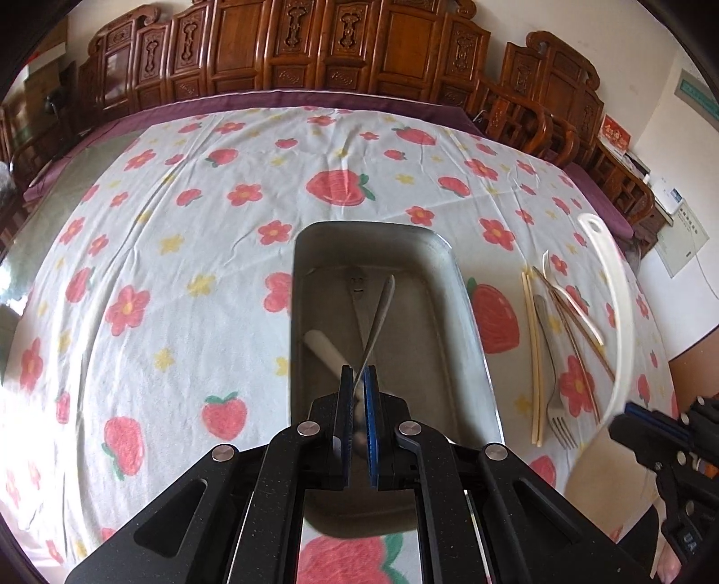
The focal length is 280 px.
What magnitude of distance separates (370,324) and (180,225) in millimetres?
234

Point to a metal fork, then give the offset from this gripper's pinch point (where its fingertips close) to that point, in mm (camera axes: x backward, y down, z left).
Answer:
[551,360], offset (-101, 21, -198)

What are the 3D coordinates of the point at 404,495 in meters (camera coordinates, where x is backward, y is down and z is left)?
(-0.158, 0.132, -0.032)

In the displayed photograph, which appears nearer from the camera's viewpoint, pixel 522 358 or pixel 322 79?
pixel 522 358

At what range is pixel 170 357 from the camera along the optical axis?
182 millimetres

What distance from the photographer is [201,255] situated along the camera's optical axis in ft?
0.773

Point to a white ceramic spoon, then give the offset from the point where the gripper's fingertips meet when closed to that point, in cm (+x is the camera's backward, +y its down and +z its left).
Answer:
(317, 344), offset (-6.8, -0.7, 3.0)

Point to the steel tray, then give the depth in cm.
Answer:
(468, 324), 18.2 cm

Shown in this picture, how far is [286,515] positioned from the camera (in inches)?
1.82

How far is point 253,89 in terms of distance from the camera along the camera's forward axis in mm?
832

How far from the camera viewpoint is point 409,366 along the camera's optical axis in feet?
0.687

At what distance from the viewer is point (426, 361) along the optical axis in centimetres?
21.4

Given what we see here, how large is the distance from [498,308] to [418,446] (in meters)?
0.224

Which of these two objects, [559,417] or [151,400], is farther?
[559,417]

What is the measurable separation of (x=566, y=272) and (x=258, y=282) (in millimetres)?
389

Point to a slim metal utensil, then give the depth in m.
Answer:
(380, 310), 0.229 m

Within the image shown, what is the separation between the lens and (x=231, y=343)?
198 mm

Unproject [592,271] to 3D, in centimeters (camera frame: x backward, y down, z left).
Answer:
(-32.7, -5.5, -37.7)

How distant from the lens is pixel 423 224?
299 millimetres

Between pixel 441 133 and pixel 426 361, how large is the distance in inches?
19.24

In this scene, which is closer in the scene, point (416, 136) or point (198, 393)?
point (198, 393)
